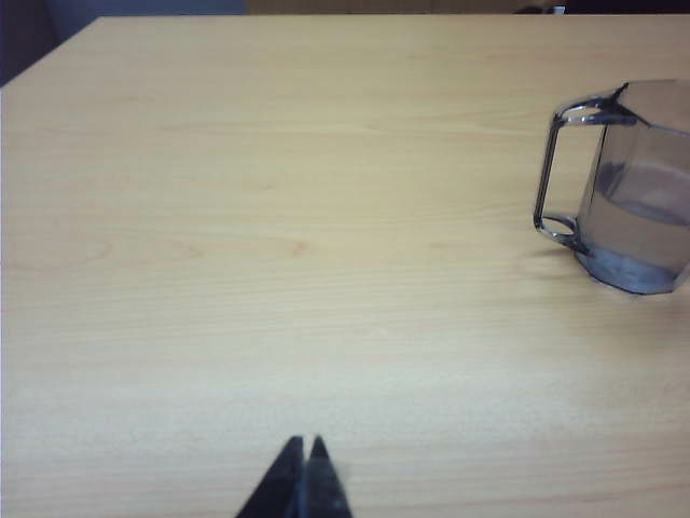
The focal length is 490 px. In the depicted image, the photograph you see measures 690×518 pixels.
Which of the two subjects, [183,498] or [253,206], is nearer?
[183,498]

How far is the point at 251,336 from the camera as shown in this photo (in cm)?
27.1

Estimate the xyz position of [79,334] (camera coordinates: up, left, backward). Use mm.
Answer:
(-41, 152, -273)

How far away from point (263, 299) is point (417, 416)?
11.5cm

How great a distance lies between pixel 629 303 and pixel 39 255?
0.373m

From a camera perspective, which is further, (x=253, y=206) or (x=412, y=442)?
(x=253, y=206)

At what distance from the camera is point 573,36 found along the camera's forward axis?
27.58 inches

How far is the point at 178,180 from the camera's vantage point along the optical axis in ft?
1.309

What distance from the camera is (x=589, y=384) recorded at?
0.806ft

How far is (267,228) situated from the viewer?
0.348m

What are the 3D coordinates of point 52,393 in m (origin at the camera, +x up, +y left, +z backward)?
(-0.066, 0.149, -0.243)

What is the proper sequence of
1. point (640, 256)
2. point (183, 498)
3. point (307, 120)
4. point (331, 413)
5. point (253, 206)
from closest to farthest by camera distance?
1. point (183, 498)
2. point (331, 413)
3. point (640, 256)
4. point (253, 206)
5. point (307, 120)

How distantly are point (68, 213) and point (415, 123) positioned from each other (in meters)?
0.311

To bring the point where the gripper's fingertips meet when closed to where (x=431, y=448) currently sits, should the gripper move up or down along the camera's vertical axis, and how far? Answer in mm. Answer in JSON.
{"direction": "down", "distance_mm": 46}

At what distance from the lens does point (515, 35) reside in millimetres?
701

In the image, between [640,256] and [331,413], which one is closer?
[331,413]

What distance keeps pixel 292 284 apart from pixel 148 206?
0.145m

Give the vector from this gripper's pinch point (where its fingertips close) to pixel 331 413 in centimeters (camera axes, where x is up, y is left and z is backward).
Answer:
(-3.5, 0.2, -13.9)

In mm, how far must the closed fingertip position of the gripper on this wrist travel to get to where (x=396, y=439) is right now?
138

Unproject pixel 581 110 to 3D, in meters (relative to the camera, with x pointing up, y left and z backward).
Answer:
(0.084, -0.127, -0.275)

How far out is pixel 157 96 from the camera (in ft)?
1.748

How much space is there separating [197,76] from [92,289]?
1.201ft

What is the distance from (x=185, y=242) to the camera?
33.6 cm

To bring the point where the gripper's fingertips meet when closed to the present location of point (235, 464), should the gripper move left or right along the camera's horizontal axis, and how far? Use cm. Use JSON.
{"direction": "left", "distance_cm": 4.3}

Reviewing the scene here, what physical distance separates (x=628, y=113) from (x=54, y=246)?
35.6 cm

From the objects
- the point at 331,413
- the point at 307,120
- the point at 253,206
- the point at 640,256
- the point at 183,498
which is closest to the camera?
the point at 183,498

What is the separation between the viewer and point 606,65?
0.607m
